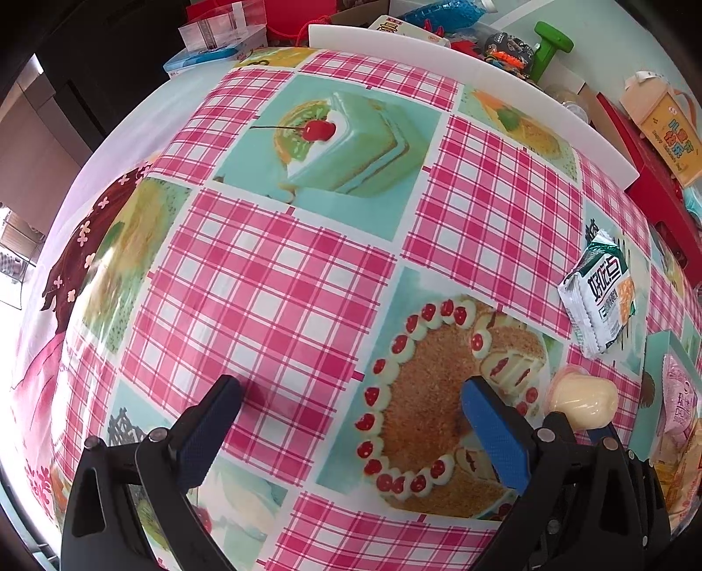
<question>What depth does the camera see the point at (503, 420) at?</question>
<answer>8 centimetres.</answer>
<question>Tell me how far into the scene the point at (454, 471) sits, measured from the camera.</question>
<answer>11 centimetres.</answer>
<question>Along the viewing direction, how far away is the point at (245, 480)?</question>
<answer>10 centimetres.</answer>
<question>What distance separates the point at (158, 415) from the point at (503, 420)?</question>
<answer>16 centimetres.</answer>
<question>Could you check which is nearer to the camera, the point at (496, 298) or the point at (295, 447)?</question>
<answer>The point at (295, 447).</answer>
<question>What is the distance between the point at (295, 447) and the point at (454, 471), measured point to point?</question>
<answer>8 centimetres.</answer>
<question>What depth does the camera see the point at (158, 415) at?</question>
<answer>11 centimetres.</answer>
<question>Work out how far the point at (549, 390) is from the camera's viewpoint.</question>
<answer>12 centimetres.</answer>
